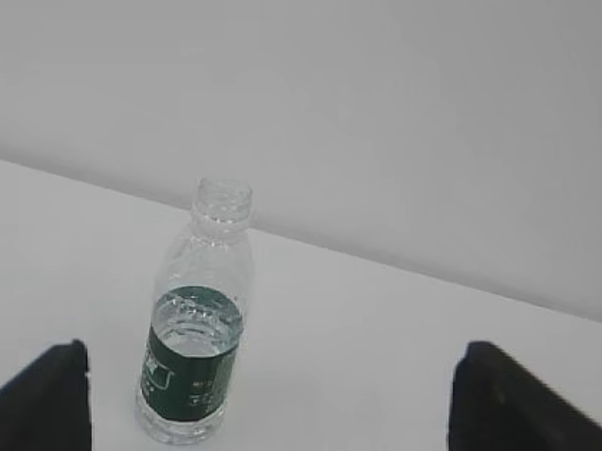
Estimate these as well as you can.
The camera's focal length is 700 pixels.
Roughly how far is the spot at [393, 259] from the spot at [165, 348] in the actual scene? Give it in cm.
around 33.2 cm
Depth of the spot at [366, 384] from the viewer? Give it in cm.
around 52.8 cm
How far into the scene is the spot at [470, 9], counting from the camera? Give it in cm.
around 54.5 cm
